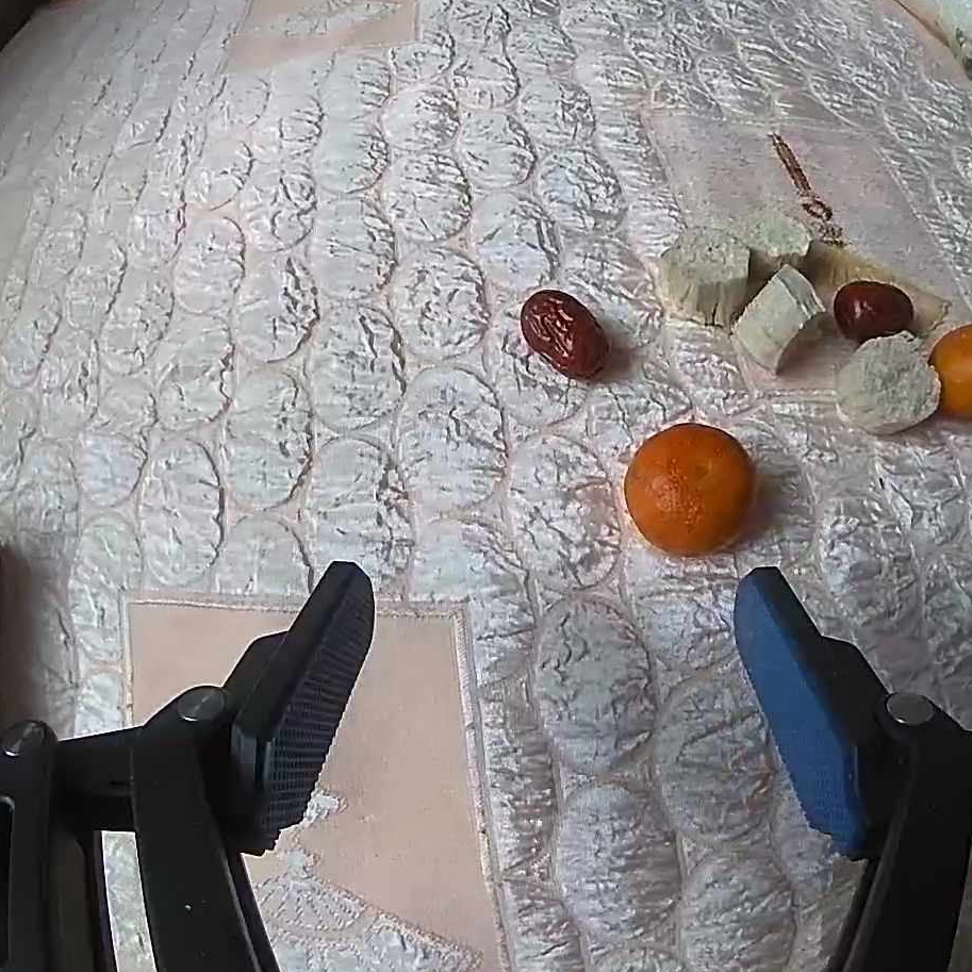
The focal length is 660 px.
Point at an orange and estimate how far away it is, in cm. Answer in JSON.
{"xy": [687, 476], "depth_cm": 15.1}
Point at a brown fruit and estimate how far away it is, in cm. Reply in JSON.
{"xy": [557, 322], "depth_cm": 17.9}
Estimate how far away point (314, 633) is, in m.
0.092
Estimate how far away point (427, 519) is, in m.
0.170
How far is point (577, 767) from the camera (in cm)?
14.4
